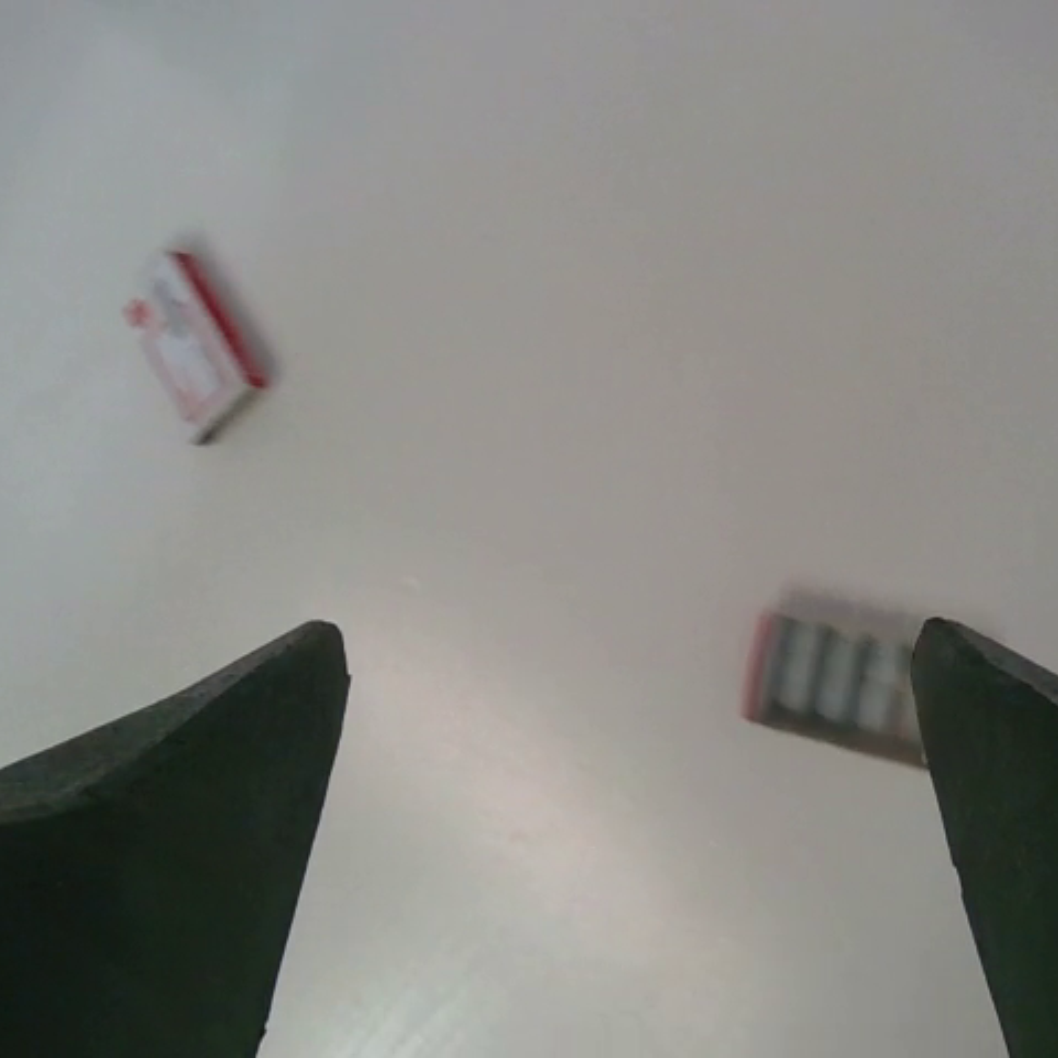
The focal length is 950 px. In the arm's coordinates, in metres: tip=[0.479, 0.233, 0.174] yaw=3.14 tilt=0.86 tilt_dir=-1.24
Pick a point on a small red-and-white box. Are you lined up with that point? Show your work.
Small red-and-white box: pixel (212, 373)
Going straight down, the gripper lands at: (814, 537)
Offset right in the image: about -0.240 m
Offset up in the image: about 0.059 m
Image right, in the arm's axes = (cos(yaw), sin(yaw)) = (cos(3.14), sin(3.14)) = (-1.000, 0.002)
Image up, in the arm's axes = (-sin(yaw), cos(yaw)) = (-0.002, -1.000)
Move = offset right * image right + offset up * image up = -0.240 * (-1.000, 0.002) + 0.059 * (-0.002, -1.000) = (0.240, -0.059) m
Target = tip + move = (0.479, 0.233) + (0.240, -0.059) = (0.719, 0.174) m
Distance to move = sqrt(0.240^2 + (-0.059)^2) = 0.247 m
Lined up (within 0.02 m)? 0.247 >= 0.02, so no
